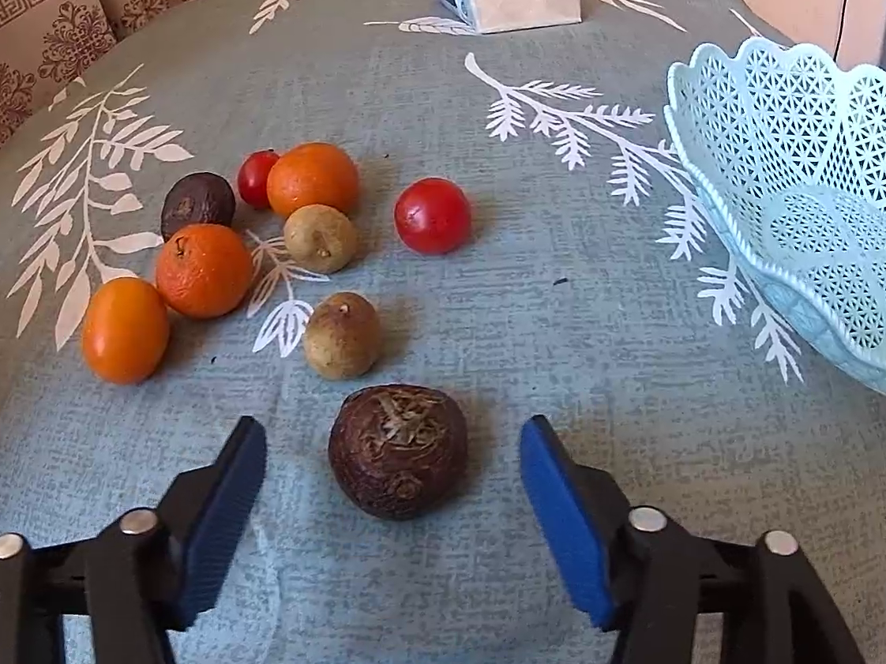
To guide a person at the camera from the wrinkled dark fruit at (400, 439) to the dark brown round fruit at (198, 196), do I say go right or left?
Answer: left
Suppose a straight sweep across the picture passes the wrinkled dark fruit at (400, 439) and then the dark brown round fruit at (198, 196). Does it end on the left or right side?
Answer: left
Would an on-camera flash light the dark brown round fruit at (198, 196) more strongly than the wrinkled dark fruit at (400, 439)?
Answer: no
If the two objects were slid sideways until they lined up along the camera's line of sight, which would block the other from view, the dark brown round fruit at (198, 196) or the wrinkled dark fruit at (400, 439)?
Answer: the wrinkled dark fruit
